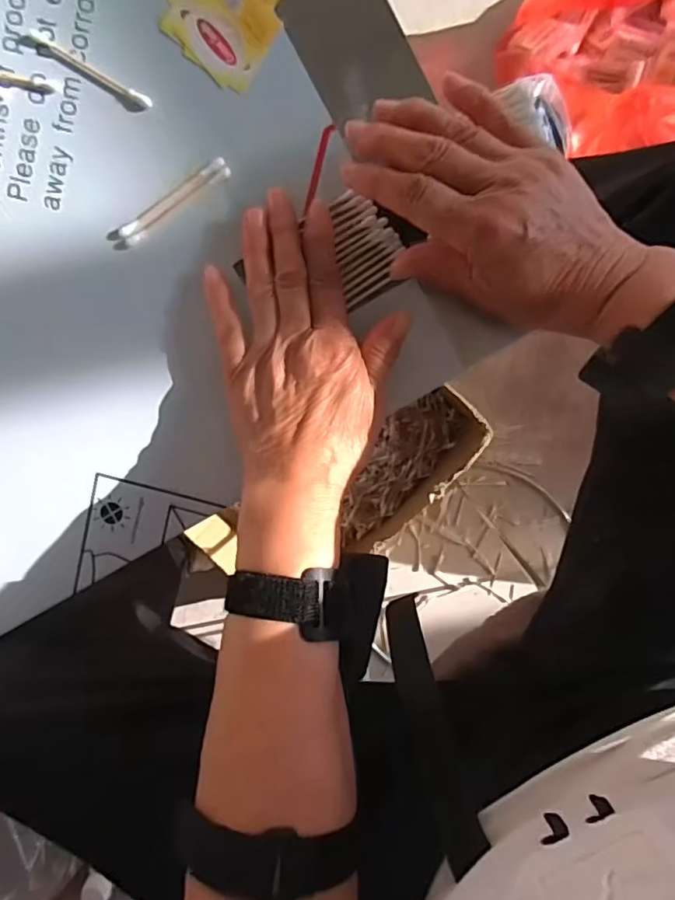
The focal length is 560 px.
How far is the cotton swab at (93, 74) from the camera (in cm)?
30.9
